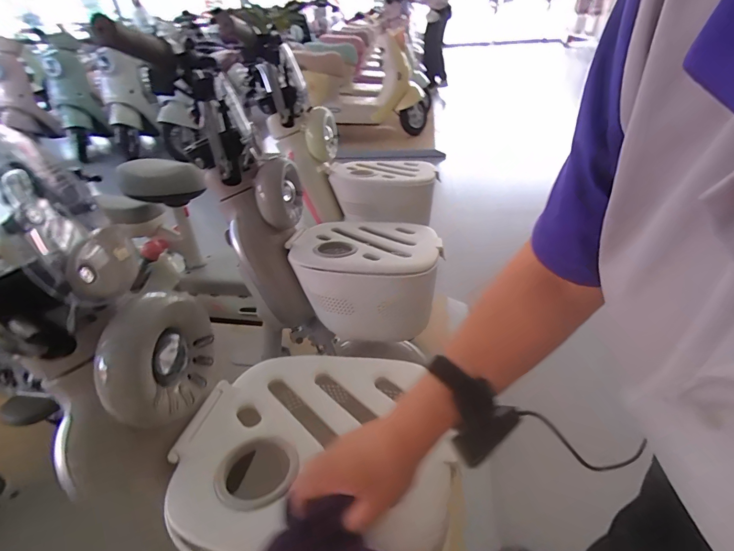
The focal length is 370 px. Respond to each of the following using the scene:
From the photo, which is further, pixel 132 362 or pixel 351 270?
pixel 351 270

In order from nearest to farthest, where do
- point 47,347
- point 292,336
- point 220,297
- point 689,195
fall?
1. point 689,195
2. point 47,347
3. point 292,336
4. point 220,297

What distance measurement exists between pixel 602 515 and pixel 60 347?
977mm

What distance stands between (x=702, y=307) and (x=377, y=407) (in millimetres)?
398

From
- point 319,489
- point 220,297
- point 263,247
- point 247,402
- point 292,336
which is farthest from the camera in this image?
point 220,297

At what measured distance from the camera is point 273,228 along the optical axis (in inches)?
32.03

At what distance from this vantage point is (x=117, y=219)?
1.272 m

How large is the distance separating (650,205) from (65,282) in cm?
48.2

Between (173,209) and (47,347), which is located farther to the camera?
(173,209)

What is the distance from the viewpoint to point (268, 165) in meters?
0.748

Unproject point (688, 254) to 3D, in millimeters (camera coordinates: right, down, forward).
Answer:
(160, -10, 186)

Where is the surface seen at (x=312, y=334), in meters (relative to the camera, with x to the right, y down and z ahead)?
(-0.129, 0.139, 0.888)

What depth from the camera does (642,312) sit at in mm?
215

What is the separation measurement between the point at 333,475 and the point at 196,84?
581 millimetres

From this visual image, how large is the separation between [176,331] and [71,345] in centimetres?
10.4

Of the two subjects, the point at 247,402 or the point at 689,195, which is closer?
the point at 689,195

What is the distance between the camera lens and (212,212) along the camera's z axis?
4.396ft

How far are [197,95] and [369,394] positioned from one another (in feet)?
1.779

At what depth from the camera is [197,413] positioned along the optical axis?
1.588 feet

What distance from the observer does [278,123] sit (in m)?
1.070

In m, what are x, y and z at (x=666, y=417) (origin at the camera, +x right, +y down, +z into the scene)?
(0.162, 0.077, 0.202)

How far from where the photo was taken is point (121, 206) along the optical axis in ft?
4.138

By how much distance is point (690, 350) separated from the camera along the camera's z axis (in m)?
0.185
